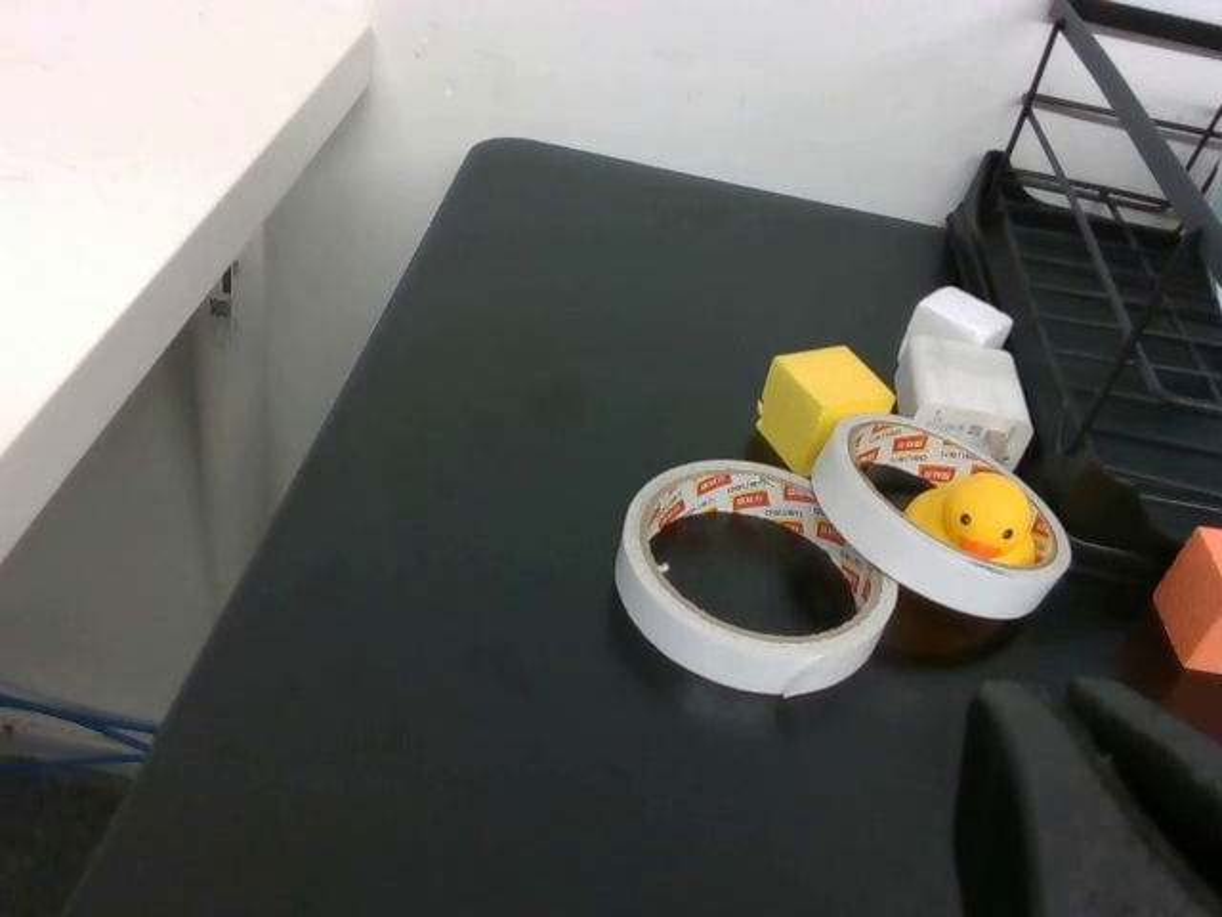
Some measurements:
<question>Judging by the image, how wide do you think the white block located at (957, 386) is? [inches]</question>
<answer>2.4in</answer>
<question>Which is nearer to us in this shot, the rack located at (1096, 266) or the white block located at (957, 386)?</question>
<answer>The white block</answer>
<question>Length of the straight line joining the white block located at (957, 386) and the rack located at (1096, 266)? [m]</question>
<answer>0.157m</answer>
